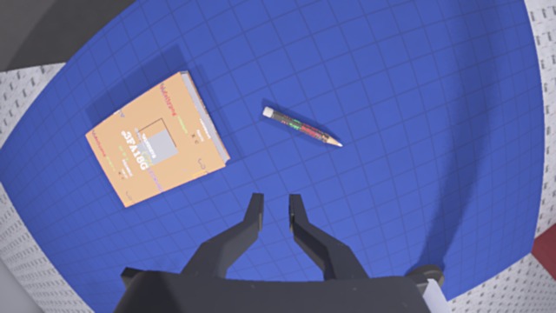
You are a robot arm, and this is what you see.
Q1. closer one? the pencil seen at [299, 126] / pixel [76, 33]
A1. The pencil seen at [299, 126] is closest.

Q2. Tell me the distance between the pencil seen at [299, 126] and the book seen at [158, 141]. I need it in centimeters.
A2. It's about 17.5 centimeters.

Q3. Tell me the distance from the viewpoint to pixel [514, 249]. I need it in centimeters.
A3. It's roughly 37.5 centimeters from the lens.

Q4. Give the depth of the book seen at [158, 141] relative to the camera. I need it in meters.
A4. Looks like 0.303 meters.

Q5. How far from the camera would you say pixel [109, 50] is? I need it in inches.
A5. Depth: 11.3 inches.

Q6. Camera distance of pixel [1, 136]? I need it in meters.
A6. 1.303 meters or so.

